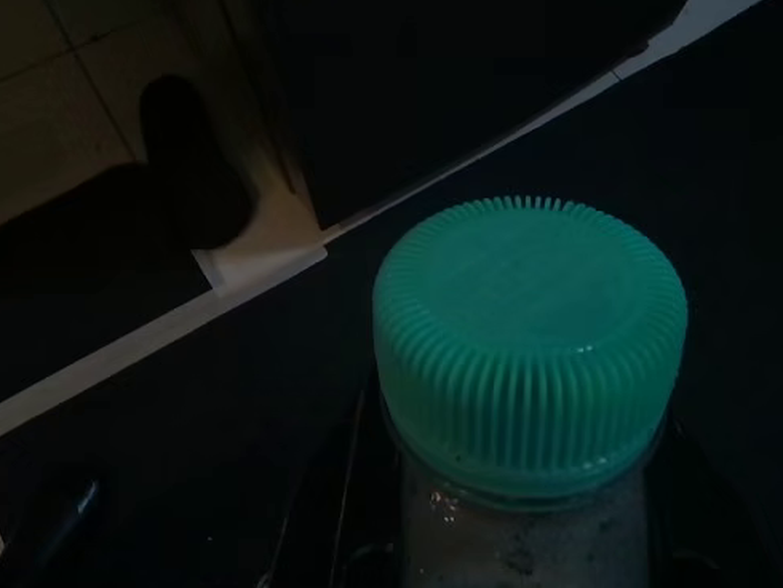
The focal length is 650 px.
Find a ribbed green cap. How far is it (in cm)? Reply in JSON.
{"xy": [526, 350], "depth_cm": 6.1}
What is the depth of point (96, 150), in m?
0.61
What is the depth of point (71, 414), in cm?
52.2
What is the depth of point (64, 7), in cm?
65.7
